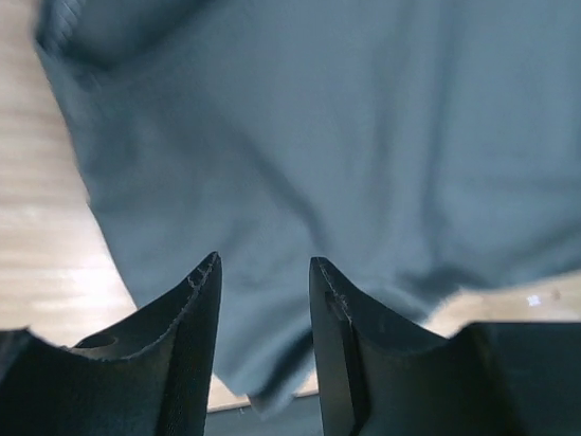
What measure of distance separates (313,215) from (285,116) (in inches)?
2.28

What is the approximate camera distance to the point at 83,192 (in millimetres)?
150

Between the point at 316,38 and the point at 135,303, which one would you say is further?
the point at 135,303

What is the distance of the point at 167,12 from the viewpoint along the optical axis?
12.3 cm

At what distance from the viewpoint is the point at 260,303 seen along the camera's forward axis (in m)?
0.230

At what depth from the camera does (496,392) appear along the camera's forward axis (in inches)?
1.43

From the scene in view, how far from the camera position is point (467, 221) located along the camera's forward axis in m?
0.259

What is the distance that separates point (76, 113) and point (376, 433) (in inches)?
4.97

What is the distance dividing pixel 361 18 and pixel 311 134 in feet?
0.156

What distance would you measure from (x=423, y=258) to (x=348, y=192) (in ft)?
0.307

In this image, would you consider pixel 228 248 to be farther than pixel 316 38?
Yes

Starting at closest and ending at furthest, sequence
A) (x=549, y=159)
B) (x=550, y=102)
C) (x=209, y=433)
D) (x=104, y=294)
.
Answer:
(x=104, y=294) → (x=550, y=102) → (x=549, y=159) → (x=209, y=433)

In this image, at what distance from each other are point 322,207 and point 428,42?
3.34 inches

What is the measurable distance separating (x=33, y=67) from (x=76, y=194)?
0.048 m

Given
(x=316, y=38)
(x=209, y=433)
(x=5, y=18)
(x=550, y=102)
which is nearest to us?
(x=5, y=18)

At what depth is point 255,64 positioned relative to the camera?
0.145m

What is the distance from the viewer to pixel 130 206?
0.532 ft

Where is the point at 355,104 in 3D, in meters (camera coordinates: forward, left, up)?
(0.172, -0.027, 0.047)

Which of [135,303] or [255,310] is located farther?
[255,310]

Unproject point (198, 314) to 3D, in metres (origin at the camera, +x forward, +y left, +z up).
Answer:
(0.098, 0.022, -0.023)

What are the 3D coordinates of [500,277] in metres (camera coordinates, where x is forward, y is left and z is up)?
(0.317, -0.158, -0.045)

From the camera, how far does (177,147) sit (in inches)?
6.04

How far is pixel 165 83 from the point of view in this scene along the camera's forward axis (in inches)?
5.36
